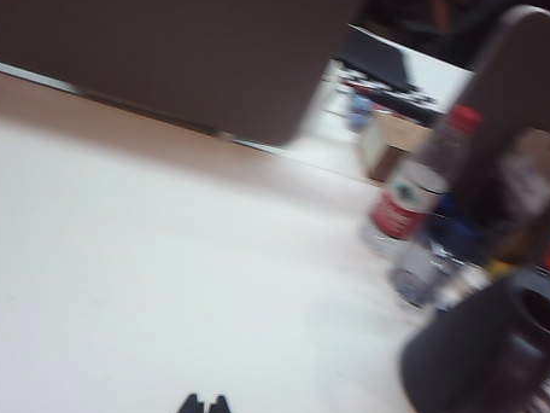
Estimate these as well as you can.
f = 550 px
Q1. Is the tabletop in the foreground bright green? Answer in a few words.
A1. No, it's white.

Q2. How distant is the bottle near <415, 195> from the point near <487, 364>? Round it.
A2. roughly 26 cm

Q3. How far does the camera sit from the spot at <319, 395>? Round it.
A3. roughly 58 cm

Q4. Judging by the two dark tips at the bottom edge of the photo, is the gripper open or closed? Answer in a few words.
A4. Nearly closed, small gap

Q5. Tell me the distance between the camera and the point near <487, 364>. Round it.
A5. roughly 56 cm

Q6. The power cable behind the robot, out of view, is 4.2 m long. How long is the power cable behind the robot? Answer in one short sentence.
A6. The power cable is 4.2 m long.

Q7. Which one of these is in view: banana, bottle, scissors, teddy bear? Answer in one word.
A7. Bottle

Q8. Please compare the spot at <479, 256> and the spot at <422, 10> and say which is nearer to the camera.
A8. the spot at <479, 256>

